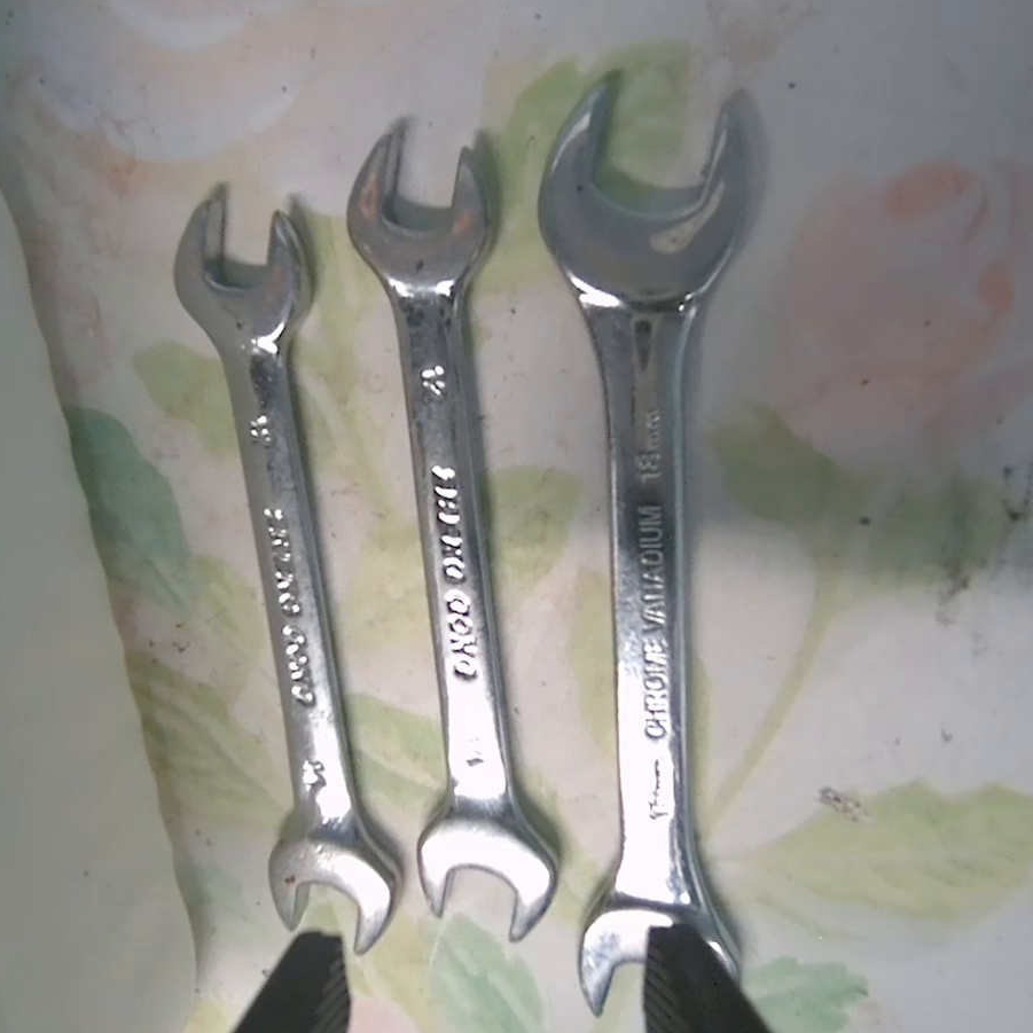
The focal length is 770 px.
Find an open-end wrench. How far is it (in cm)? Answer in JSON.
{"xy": [643, 260], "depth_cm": 13.8}
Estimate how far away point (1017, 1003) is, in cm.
15.0
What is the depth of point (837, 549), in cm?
14.2
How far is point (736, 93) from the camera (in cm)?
13.1
